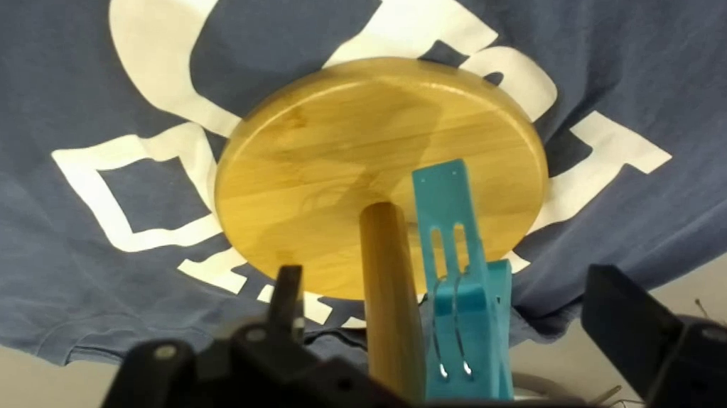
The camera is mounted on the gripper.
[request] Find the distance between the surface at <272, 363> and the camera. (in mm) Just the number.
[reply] 103
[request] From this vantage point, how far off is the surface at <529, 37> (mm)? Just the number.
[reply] 207
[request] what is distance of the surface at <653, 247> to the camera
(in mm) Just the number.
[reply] 312
